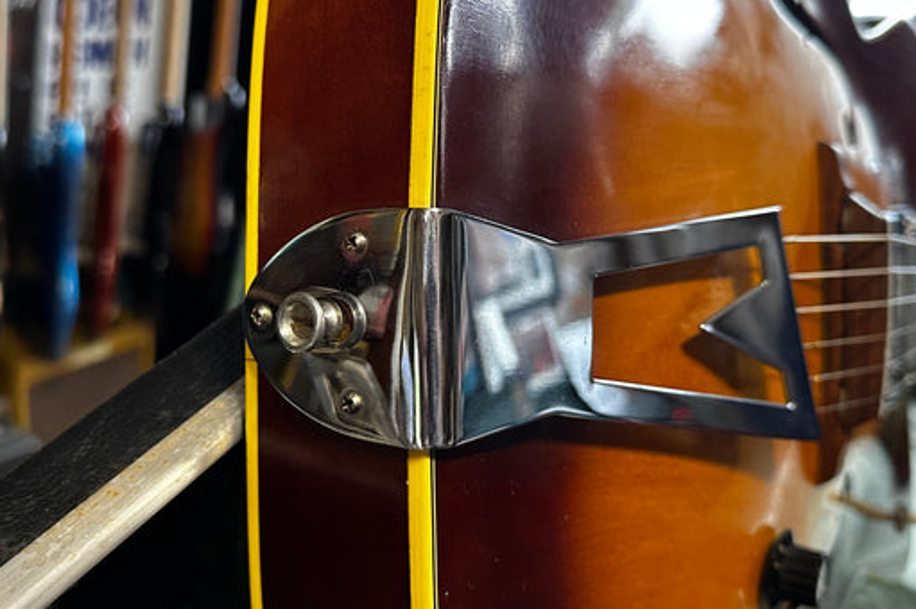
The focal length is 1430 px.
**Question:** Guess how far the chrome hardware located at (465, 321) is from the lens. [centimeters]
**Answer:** The camera is 38.8cm from the chrome hardware located at (465, 321).

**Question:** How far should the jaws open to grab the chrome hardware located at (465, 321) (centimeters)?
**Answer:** Looks like 5.6cm.

